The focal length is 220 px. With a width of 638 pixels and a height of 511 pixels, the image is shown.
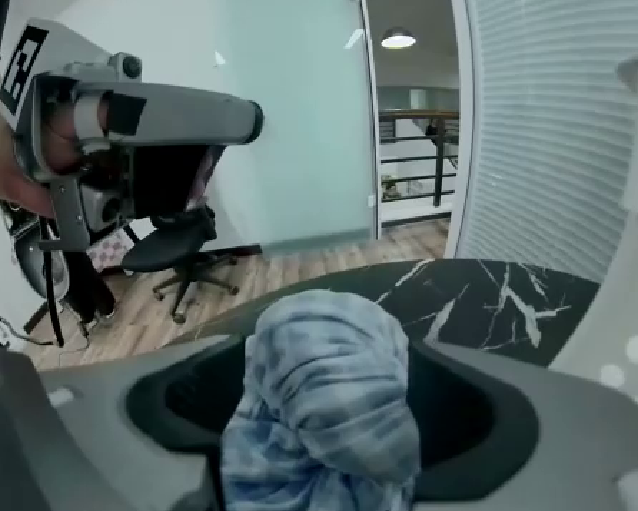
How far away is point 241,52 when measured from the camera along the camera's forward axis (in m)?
0.977

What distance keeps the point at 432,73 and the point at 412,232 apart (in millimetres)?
2204

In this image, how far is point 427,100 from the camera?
220.4 cm

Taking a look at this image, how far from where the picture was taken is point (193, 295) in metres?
1.457

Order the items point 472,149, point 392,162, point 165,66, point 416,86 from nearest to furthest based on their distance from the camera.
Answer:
point 472,149
point 165,66
point 392,162
point 416,86

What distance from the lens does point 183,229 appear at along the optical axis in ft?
4.285

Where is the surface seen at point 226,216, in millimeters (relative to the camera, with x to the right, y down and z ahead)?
(-726, -294, 1599)

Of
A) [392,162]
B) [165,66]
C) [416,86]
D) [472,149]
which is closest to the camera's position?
[472,149]

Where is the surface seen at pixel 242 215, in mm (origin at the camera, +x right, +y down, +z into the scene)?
(-597, -305, 1604)

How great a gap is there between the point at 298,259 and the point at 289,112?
1.082 meters

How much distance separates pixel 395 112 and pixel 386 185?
2.243 ft

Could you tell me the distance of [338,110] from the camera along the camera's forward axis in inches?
48.74

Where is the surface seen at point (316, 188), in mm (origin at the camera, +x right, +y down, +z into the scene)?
(-16, -492, 1526)

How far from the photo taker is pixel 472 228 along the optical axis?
0.589m

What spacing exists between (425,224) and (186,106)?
2141 millimetres

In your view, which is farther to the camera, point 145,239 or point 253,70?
point 145,239

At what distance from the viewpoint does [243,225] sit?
1650 mm

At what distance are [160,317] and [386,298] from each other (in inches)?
64.09

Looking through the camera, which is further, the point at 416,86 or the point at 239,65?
the point at 416,86

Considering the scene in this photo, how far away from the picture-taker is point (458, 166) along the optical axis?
55.4cm

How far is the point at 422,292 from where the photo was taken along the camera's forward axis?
250 mm

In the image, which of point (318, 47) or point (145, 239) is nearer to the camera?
point (318, 47)

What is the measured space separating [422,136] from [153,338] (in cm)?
258.7
